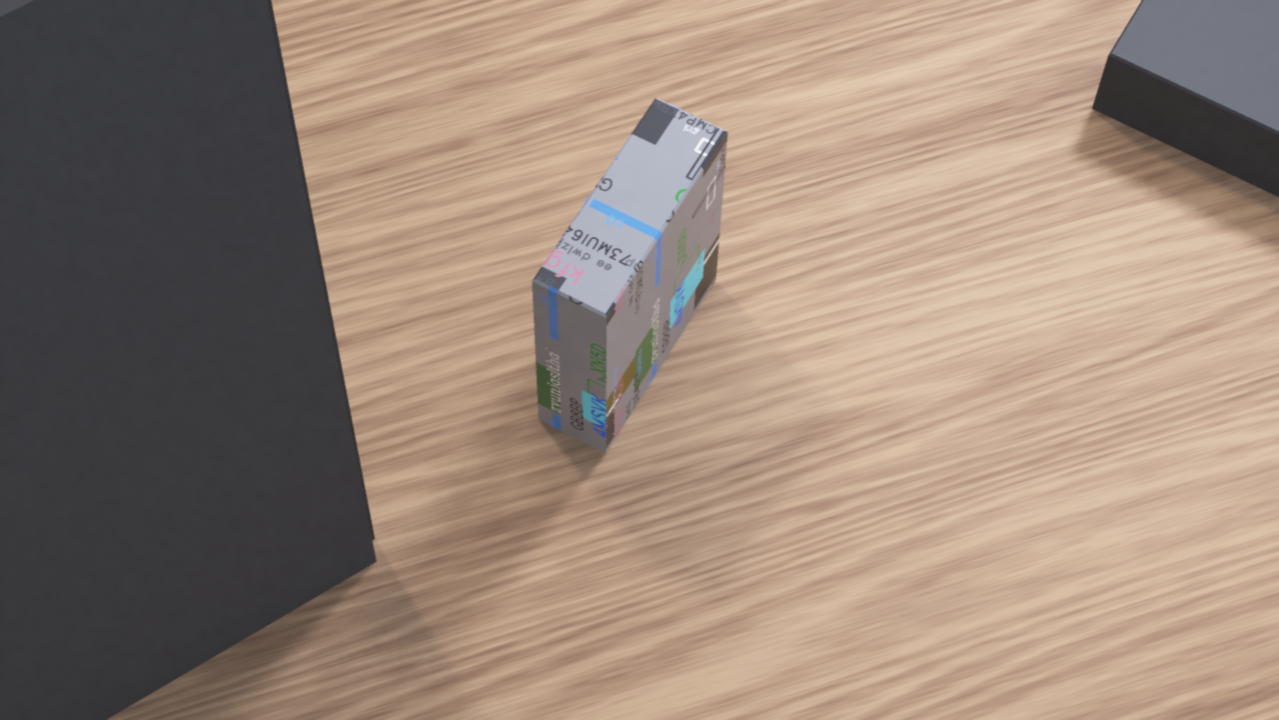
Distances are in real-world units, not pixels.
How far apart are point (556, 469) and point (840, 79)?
0.579 feet

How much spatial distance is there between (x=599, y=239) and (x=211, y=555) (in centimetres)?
14.2

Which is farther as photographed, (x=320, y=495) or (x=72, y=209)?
(x=320, y=495)

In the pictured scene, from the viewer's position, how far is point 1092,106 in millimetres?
843

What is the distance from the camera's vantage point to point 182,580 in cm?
69.4

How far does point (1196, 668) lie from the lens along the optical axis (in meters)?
0.748

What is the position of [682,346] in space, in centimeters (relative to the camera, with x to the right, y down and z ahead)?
(1.4, -0.4, 79.9)

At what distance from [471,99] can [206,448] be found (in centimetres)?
23.6

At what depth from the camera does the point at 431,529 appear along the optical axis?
30.19 inches

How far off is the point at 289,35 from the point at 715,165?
0.630ft

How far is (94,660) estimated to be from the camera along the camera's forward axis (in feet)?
2.299

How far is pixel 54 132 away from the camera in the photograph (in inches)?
19.85

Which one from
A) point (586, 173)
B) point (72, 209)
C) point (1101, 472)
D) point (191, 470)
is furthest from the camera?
point (586, 173)

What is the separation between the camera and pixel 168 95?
51.7 cm

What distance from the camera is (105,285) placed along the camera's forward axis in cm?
55.8

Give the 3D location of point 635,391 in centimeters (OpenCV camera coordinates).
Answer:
(-0.1, 1.0, 77.7)

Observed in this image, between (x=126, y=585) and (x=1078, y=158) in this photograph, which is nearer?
(x=126, y=585)

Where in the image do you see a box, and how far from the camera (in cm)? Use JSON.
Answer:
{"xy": [629, 274], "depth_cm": 71.0}
